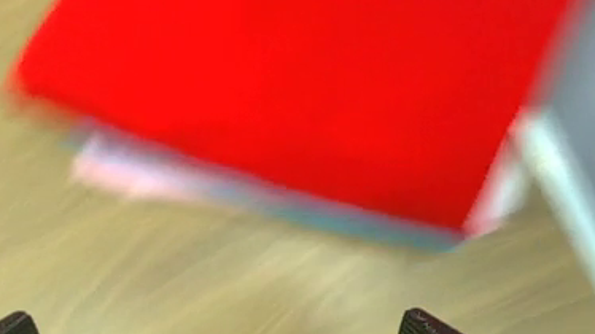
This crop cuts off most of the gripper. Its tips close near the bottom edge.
Give the distance from the end effector fingertips to the red cloth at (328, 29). Give it in inches. Leave out the unit. 8.1
